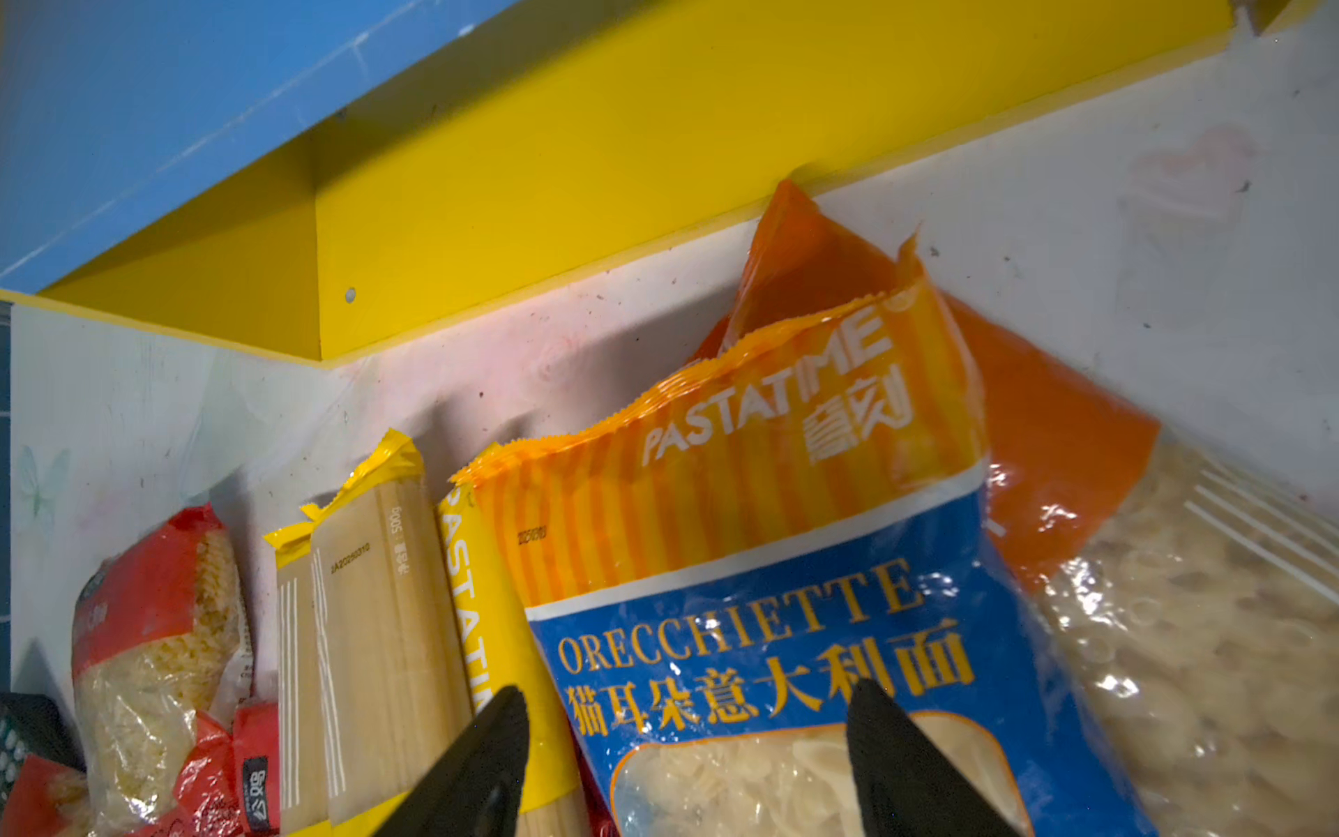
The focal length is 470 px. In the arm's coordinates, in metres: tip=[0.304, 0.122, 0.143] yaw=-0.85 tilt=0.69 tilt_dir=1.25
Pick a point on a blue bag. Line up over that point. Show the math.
Blue bag: at (797, 579)
Spot straight below the gripper: (732, 646)
Gap right in the picture: about 0.019 m
Gap up in the picture: about 0.019 m
Picture right, in the arm's axes = (cos(yaw), sin(yaw)) = (cos(-0.85), sin(-0.85)) = (0.660, -0.751)
Picture up, in the arm's axes = (-sin(yaw), cos(yaw)) = (0.751, 0.660)
Move = gap right * picture right + gap up * picture up = 0.019 * (0.660, -0.751) + 0.019 * (0.751, 0.660) = (0.027, -0.002) m
New position = tip + move = (0.304, 0.122) + (0.027, -0.002) = (0.331, 0.120) m
Distance to move = sqrt(0.027^2 + (-0.002)^2) = 0.027 m
Already lined up (within 0.02 m)? 0.027 >= 0.02, so no
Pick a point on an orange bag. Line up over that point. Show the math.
Orange bag: at (1050, 434)
Spot straight below the gripper: (732, 646)
Gap right in the picture: about 0.091 m
Gap up in the picture: about 0.057 m
Picture right, in the arm's axes = (cos(yaw), sin(yaw)) = (cos(-0.85), sin(-0.85)) = (0.660, -0.751)
Picture up, in the arm's axes = (-sin(yaw), cos(yaw)) = (0.751, 0.660)
Move = gap right * picture right + gap up * picture up = 0.091 * (0.660, -0.751) + 0.057 * (0.751, 0.660) = (0.103, -0.031) m
New position = tip + move = (0.304, 0.122) + (0.103, -0.031) = (0.407, 0.091) m
Distance to move = sqrt(0.103^2 + (-0.031)^2) = 0.108 m
Already lined up (within 0.02 m)? 0.108 >= 0.02, so no
